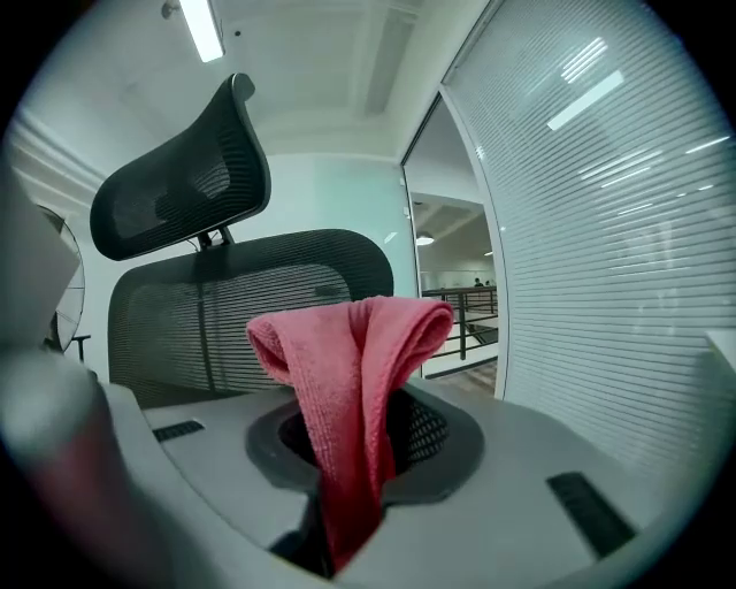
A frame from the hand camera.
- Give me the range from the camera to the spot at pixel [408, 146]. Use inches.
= 52.7
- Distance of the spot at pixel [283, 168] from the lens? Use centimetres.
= 141.9
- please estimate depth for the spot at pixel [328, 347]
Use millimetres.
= 82
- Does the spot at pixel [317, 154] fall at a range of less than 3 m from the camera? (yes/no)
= Yes
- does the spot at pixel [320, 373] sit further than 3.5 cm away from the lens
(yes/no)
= Yes
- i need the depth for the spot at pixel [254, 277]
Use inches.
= 7.0
